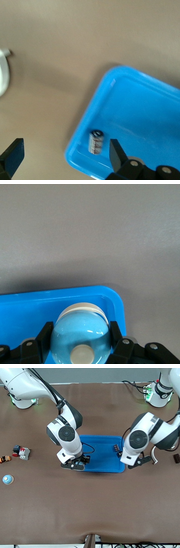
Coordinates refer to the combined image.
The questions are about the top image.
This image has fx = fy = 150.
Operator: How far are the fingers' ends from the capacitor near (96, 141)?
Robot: 15.7 cm
